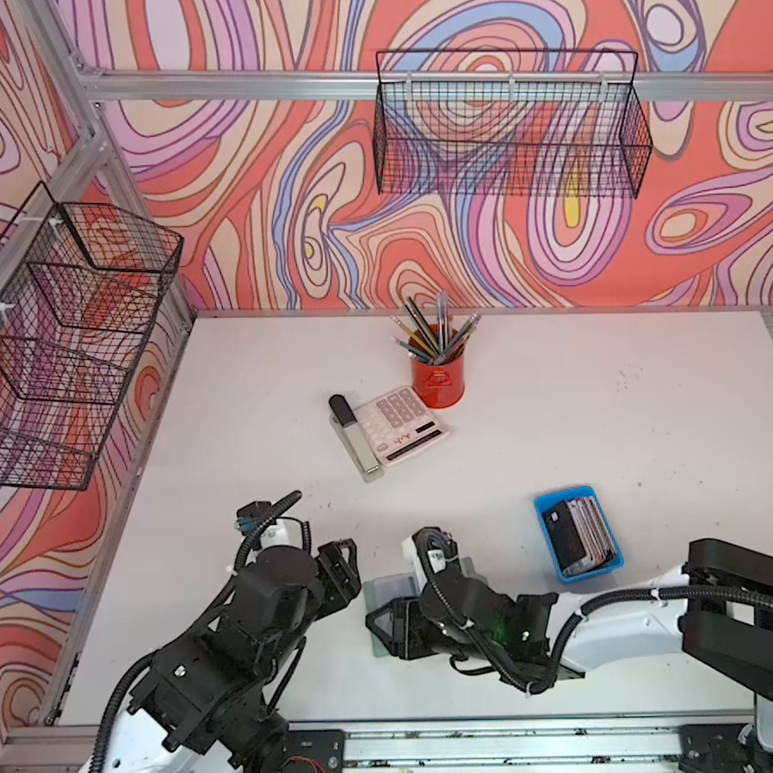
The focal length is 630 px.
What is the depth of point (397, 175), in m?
1.073
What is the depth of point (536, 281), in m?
1.240
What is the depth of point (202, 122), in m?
0.981
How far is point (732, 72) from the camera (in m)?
0.946
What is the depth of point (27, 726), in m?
0.805
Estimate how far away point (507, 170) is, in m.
1.072
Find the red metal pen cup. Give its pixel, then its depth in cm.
(442, 386), 104.6 cm
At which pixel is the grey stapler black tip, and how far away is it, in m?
(342, 416), 1.021 m
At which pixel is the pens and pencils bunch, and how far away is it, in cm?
(441, 346), 106.3 cm
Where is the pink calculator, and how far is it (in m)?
(397, 426), 1.037 m
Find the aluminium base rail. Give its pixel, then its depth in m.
(355, 760), 0.758 m
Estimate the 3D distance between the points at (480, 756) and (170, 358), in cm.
89.6
